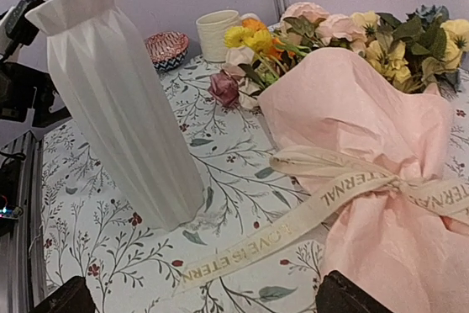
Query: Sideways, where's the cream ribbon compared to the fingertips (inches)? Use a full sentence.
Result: In the left-right direction, the cream ribbon is displaced from the claw by 4.5 inches right.
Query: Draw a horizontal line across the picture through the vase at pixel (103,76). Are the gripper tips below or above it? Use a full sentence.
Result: In the picture, the gripper tips are below the vase at pixel (103,76).
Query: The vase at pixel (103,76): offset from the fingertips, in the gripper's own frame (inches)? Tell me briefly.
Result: Move 2.6 inches left, 2.1 inches up and 4.8 inches forward.
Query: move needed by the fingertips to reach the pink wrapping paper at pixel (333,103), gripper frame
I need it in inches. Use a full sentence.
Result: Getting the fingertips onto the pink wrapping paper requires moving 4.6 inches right, 0.9 inches up and 6.4 inches forward.
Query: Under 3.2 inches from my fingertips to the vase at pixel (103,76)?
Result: no
